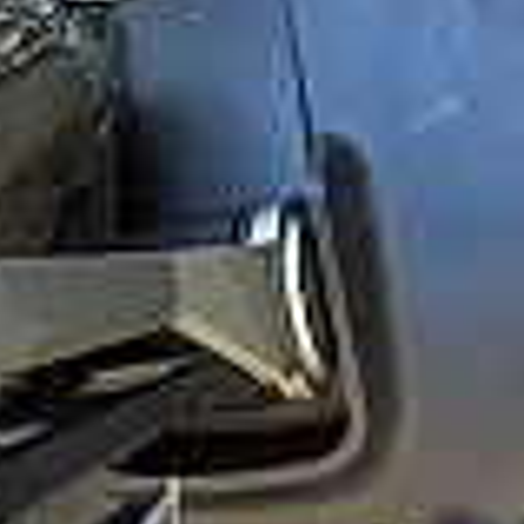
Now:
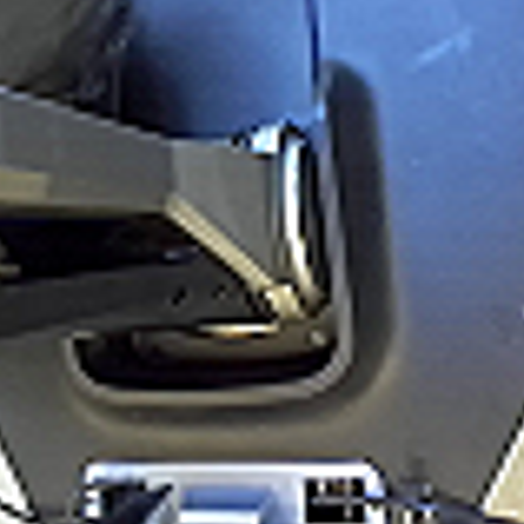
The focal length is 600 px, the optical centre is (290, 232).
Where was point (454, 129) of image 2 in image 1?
[450, 195]
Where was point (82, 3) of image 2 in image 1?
[70, 96]
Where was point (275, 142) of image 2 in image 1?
[275, 226]
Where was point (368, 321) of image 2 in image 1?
[379, 395]
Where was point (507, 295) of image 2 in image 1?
[514, 361]
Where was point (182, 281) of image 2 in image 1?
[191, 394]
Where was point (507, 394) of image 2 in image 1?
out of view
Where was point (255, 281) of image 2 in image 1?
[264, 377]
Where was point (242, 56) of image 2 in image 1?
[235, 130]
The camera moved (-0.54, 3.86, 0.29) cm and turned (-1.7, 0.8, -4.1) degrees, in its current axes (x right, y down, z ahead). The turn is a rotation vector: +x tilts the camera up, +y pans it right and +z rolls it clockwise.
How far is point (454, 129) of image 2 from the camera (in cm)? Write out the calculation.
Match in image 1: (450, 195)
Lens distortion: small
Corrected for the turn = (450, 195) rotated by (1.7, -0.8, 4.1) degrees = (444, 189)
Parallax in y = 189 - 129 = 60 px
Pixels from centre = 189 - 232 = -43 px
Depth = (focal length * move down - pixels from centre * move ahead) / parallax = (600 * 3.86 - (-43) * 0.29) / 60 = (2316 - (-12.47)) / 60 = 2328.47 / 60 = 38.8 cm
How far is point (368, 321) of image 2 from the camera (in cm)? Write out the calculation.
Match in image 1: (379, 395)
Lens distortion: small
Corrected for the turn = (379, 395) rotated by (1.7, -0.8, 4.1) degrees = (359, 381)
Parallax in y = 381 - 321 = 60 px
Pixels from centre = 381 - 232 = 149 px
Depth = (focal length * move down - pixels from centre * move ahead) / parallax = (600 * 3.86 - 149 * 0.29) / 60 = (2316 - 43.21) / 60 = 2272.79 / 60 = 37.9 cm
